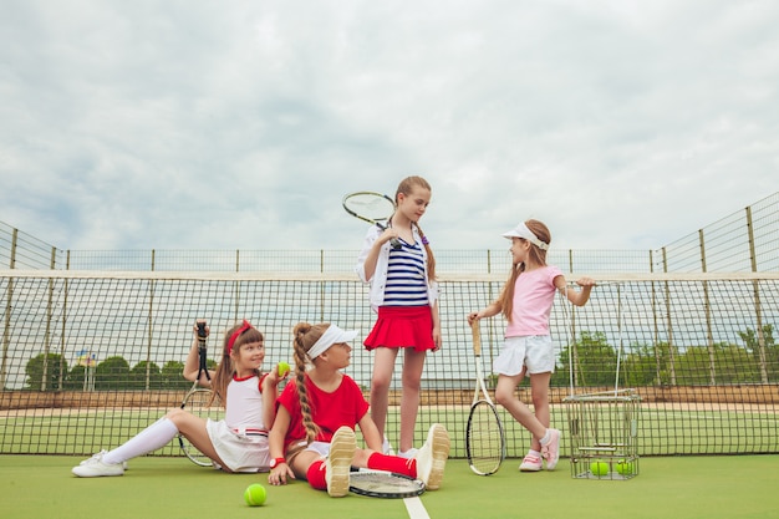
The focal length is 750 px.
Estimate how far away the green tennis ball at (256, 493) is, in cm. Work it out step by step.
Edges: (255, 483), (255, 506)
Actual size ≈ 10.0 cm
Apparent size = 506 − 483 = 23 px
Depth = focal length × actual size / apparent size = 750 × 10.0 / 23 = 326.1 cm
